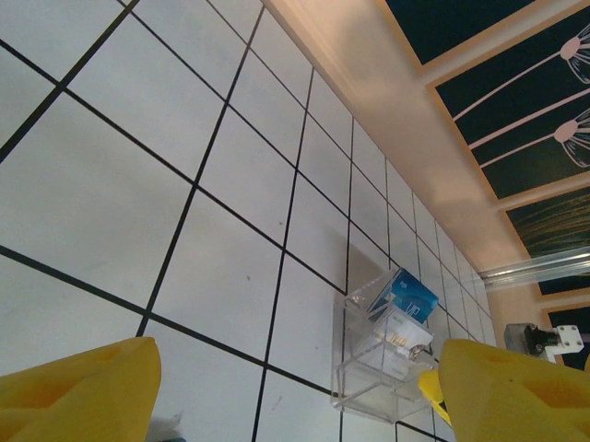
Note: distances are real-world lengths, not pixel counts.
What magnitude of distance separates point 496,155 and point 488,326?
15.18 inches

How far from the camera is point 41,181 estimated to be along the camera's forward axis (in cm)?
18.5

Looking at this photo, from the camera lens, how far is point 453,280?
696 mm

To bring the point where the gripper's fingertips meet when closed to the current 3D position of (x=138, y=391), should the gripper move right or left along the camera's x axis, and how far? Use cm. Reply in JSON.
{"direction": "left", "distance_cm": 3.7}

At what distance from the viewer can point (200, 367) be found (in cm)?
22.3

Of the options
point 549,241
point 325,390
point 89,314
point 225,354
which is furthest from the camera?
point 549,241

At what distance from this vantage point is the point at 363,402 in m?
0.34

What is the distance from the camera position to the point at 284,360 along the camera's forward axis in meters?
0.28

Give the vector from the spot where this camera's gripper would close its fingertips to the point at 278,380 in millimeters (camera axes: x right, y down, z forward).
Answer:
(-12, 83, 176)

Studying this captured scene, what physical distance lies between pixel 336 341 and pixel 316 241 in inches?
3.82

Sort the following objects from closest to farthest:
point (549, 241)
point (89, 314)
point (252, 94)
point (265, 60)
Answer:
point (89, 314), point (252, 94), point (265, 60), point (549, 241)

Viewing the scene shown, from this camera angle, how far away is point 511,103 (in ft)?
1.81

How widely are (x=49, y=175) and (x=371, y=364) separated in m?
0.29

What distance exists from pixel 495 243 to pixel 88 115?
0.85 metres

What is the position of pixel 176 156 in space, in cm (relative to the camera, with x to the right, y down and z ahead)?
(-8.4, -4.8, 26.1)

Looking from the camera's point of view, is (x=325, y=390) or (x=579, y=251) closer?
(x=325, y=390)

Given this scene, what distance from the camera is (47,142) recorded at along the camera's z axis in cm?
19.4

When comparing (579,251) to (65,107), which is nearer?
(65,107)

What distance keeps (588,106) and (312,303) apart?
53.5cm

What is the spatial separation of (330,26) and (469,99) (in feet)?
0.80

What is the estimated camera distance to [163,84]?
27.3 cm

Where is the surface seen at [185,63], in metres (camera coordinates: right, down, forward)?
(-0.089, -0.131, 0.299)

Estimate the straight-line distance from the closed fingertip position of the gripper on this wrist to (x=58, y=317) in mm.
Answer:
139

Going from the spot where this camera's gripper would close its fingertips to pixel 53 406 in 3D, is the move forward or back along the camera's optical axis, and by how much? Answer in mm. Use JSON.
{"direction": "back", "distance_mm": 33}

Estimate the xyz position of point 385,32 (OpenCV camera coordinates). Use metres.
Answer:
(0.124, -0.256, 0.487)

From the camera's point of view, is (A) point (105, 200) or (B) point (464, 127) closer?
(A) point (105, 200)

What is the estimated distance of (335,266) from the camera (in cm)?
38.1
